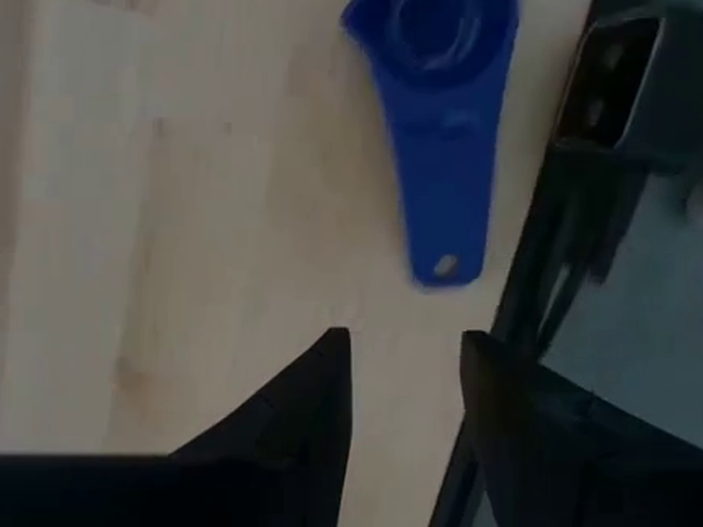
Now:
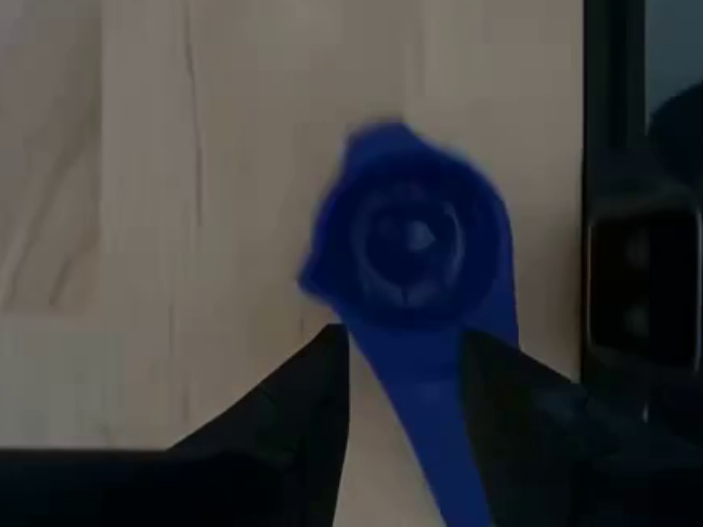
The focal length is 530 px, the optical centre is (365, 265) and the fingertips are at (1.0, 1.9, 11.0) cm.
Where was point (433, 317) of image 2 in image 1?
[439, 84]
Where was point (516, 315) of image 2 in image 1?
[504, 97]
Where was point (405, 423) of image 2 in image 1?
[400, 158]
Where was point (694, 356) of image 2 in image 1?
[623, 136]
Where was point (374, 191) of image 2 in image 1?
out of view
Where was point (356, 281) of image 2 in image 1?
[384, 29]
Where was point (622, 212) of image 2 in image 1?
[611, 27]
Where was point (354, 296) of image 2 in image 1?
[379, 41]
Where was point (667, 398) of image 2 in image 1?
[596, 175]
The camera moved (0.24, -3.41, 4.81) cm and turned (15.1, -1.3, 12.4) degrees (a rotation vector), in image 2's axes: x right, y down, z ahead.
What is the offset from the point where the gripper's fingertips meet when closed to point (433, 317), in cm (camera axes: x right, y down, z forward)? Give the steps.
In image 1: (439, 84)
Lens distortion: small
With the camera's turn undone = (439, 84) rotated by (-15.1, 1.3, -12.4) degrees = (423, 217)
Disparity in y = 217 − 317 = -100 px
Pixels from centre = 217 − 265 = -48 px
Depth = (focal length × move down − pixels from centre × move ahead) / disparity = (530 × (-3.41) − (-48) × 4.81) / (-100) = (-1807.3 − (-230.88)) / (-100) = -1576.42 / (-100) = 15.8 cm
Right of the camera = (x − centre x) × depth / focal length = (433 − 365) × 15.8 / 530 = 2.0 cm
Down from the camera = (y − centre y) × depth / focal length = (317 − 265) × 15.8 / 530 = 1.6 cm
From the fingertips = (right, down, depth) − fingertips = (2.0, 1.6, 15.8) − (1.0, 1.9, 11.0) = (1.0, -0.3, 4.8) cm
Between the fingers? no
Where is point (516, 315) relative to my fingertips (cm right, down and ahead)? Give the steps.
In image 1: (504, 97)
Lens distortion: small
With the camera's turn undone = (504, 97) rotated by (-15.1, 1.3, -12.4) degrees = (486, 215)
Disparity in y = 215 − 315 = -100 px
Pixels from centre = 215 − 265 = -50 px
Depth = (focal length × move down − pixels from centre × move ahead) / disparity = (530 × (-3.41) − (-50) × 4.81) / (-100) = (-1807.3 − (-240.5)) / (-100) = -1566.8 / (-100) = 15.7 cm
Right of the camera = (x − centre x) × depth / focal length = (516 − 365) × 15.7 / 530 = 4.5 cm
Down from the camera = (y − centre y) × depth / focal length = (315 − 265) × 15.7 / 530 = 1.5 cm
From the fingertips = (right, down, depth) − fingertips = (4.5, 1.5, 15.7) − (1.0, 1.9, 11.0) = (3.5, -0.4, 4.7) cm
Between the fingers? no
